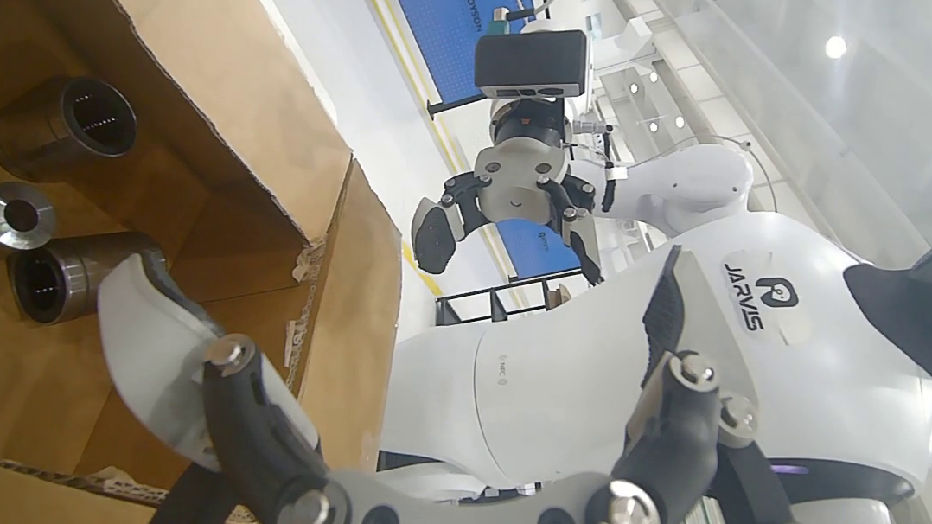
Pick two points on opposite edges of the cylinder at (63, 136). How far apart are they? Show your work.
Actual size ~ 5.1 cm
Edge pixels: (43, 83), (75, 166)
Apparent size = sqrt((75 - 43)**2 + (166 - 83)**2) = 89 px
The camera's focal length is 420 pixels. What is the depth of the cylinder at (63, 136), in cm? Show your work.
Depth = focal length * actual size / apparent size = 420 * 5.1 / 89 = 24.1 cm
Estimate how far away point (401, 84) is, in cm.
302.8
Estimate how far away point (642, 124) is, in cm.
593.5
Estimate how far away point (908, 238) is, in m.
3.948
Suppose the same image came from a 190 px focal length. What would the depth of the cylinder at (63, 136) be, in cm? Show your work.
Depth = focal length * actual size / apparent size = 190 * 5.1 / 89 = 10.9 cm
